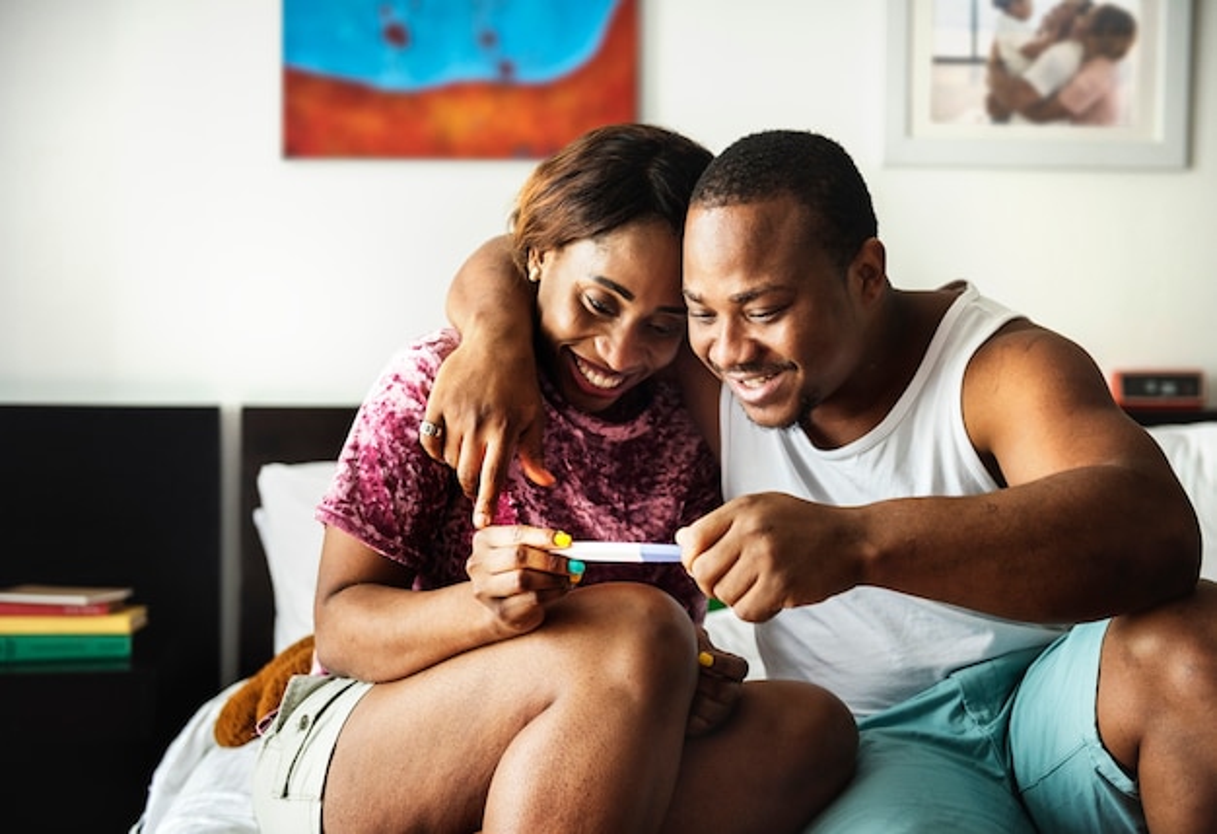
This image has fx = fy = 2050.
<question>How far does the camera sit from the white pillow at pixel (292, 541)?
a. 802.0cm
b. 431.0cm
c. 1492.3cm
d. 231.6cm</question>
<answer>d. 231.6cm</answer>
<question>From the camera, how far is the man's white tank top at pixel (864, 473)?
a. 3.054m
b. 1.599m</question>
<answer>b. 1.599m</answer>
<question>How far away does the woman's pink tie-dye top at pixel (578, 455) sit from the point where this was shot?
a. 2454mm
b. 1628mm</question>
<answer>b. 1628mm</answer>
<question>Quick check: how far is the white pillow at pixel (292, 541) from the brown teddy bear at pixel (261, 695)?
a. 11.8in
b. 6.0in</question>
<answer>a. 11.8in</answer>
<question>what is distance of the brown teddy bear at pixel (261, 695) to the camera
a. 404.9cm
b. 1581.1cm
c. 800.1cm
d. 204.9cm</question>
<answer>d. 204.9cm</answer>
